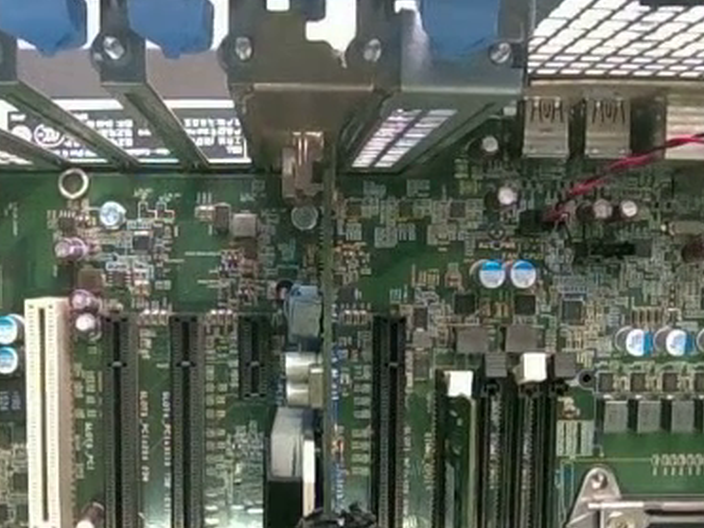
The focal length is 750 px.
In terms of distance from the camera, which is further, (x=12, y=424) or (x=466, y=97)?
(x=12, y=424)

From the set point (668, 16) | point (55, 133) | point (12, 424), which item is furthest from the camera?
point (12, 424)

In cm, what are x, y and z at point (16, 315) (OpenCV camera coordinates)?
(-10.1, 1.5, 21.7)

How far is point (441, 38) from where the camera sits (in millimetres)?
115

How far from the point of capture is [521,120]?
0.220 metres

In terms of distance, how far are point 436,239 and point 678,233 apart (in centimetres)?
7.6

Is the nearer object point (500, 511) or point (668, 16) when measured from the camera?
point (668, 16)

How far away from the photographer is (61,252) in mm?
216

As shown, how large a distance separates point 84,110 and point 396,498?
0.147m

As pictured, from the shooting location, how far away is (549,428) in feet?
0.759

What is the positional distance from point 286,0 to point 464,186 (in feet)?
0.405

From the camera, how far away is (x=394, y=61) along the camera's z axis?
4.78 inches

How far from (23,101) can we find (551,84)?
5.15 inches

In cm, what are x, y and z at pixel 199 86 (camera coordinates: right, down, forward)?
(-2.6, -3.0, 12.6)

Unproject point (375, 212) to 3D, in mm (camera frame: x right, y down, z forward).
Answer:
(7, -15, 230)

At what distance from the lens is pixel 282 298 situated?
0.742 feet

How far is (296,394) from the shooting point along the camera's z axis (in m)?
0.169

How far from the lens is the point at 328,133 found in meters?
0.159

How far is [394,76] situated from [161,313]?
0.422 feet

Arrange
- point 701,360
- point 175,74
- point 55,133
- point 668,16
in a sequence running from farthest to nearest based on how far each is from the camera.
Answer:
point 701,360
point 55,133
point 668,16
point 175,74

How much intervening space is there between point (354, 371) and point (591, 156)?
3.68 inches

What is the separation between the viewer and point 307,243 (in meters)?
0.228

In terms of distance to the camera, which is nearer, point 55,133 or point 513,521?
point 55,133
